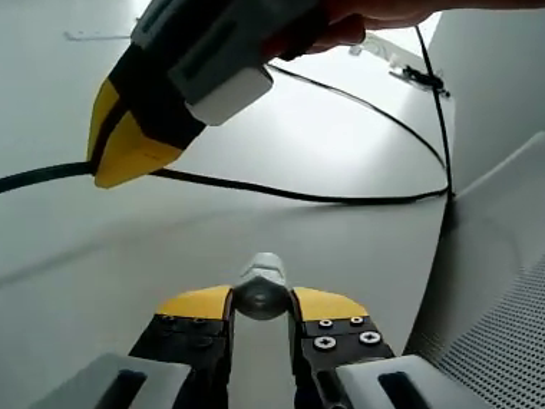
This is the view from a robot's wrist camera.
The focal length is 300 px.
point (509,68) camera depth: 170 cm.
point (389,35) z-depth: 226 cm.
point (86,360)/point (375,220) closer to camera: Point (86,360).
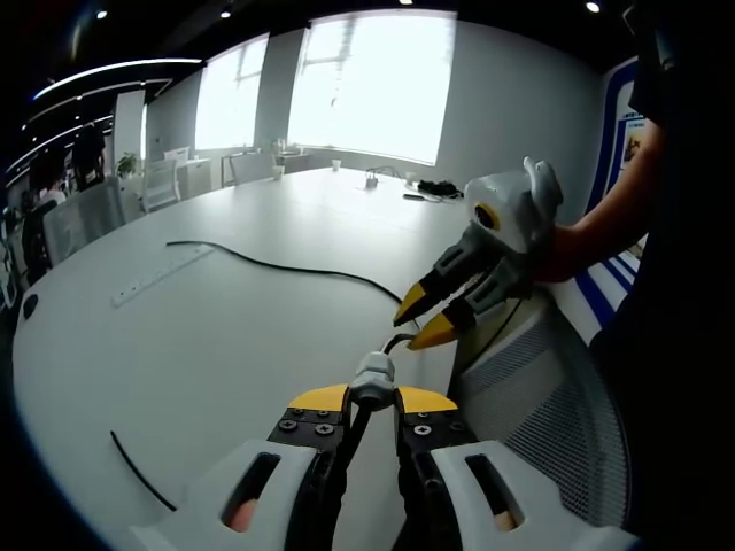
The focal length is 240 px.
the gland located at (374,373) camera depth: 12 cm.
point (464,129) z-depth: 195 cm.
point (315,130)/point (204,378) closer to camera: Point (204,378).
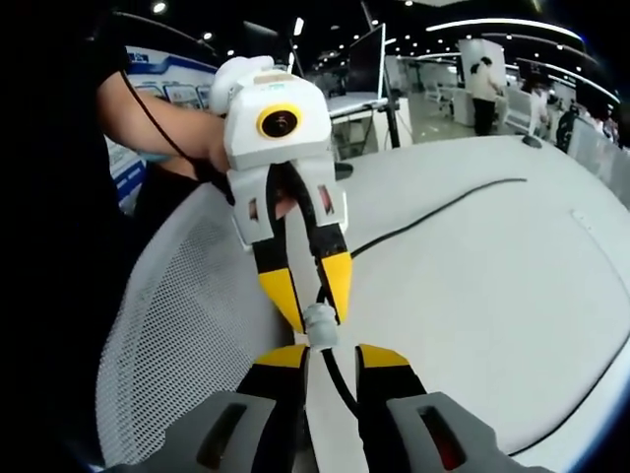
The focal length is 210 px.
point (445,258) camera depth: 24 cm.
the gland located at (321,324) z-depth: 12 cm.
point (247,362)/point (400,163) closer to camera: Point (247,362).
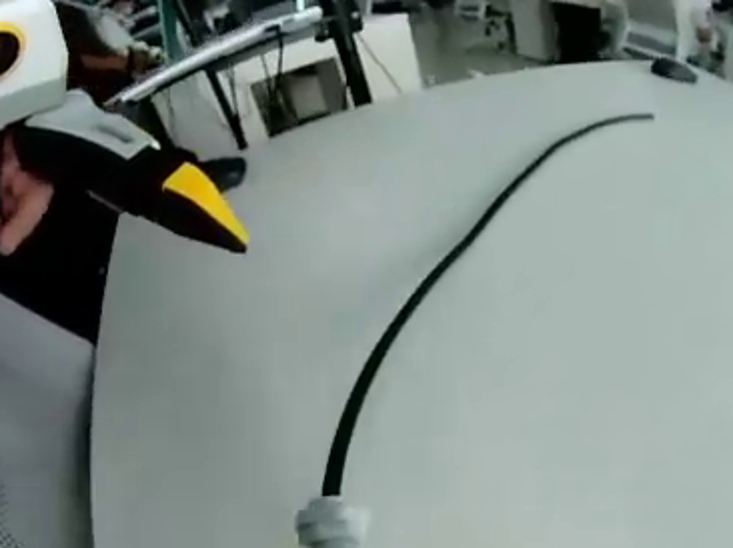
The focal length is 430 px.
the gland located at (333,545) camera depth: 10 cm.
point (235,233) z-depth: 18 cm.
point (595,291)/point (95,133) closer to camera: Point (95,133).
